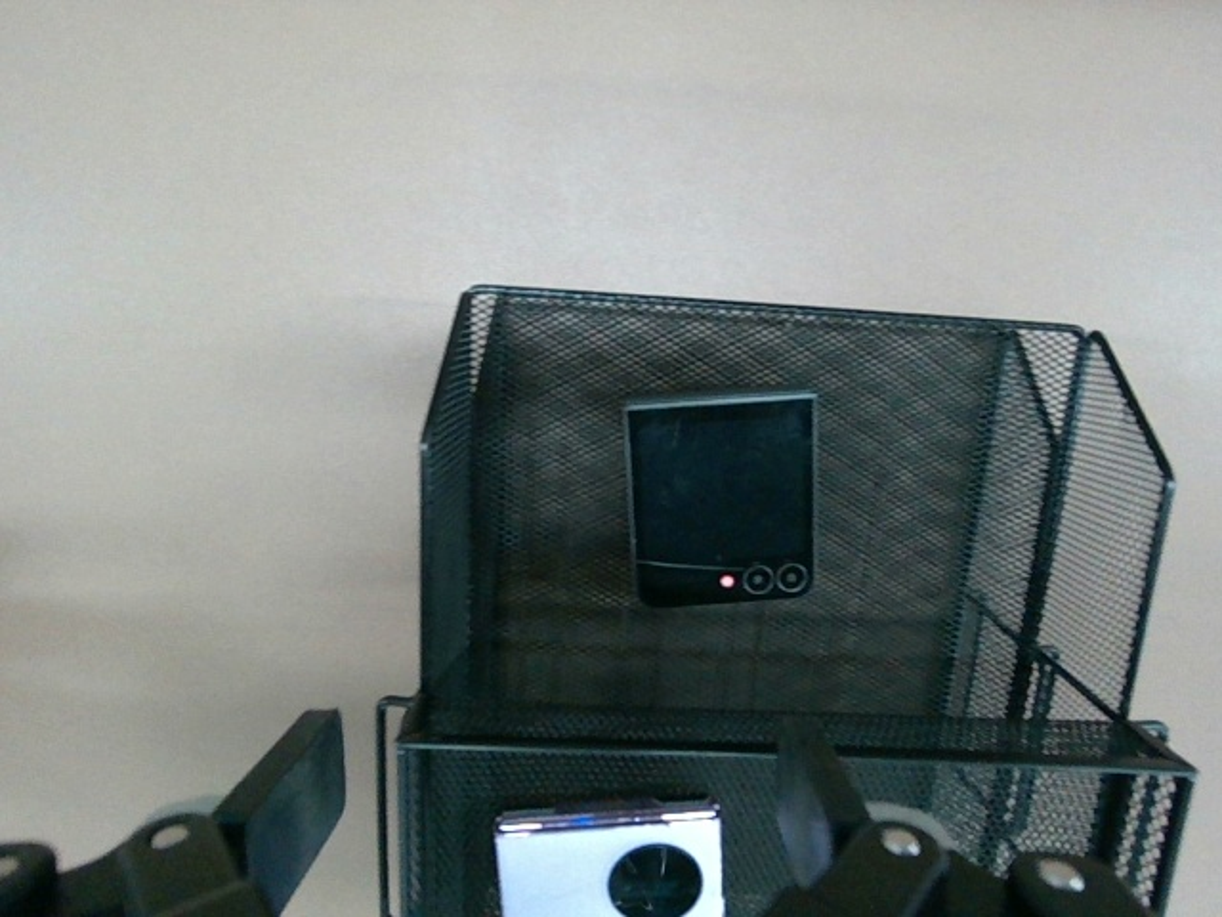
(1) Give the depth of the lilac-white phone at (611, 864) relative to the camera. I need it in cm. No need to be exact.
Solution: 24 cm
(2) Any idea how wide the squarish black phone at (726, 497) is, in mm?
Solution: 69 mm
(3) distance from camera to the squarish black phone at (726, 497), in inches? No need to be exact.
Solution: 11 in
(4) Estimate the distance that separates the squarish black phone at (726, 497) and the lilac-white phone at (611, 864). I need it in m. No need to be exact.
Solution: 0.13 m
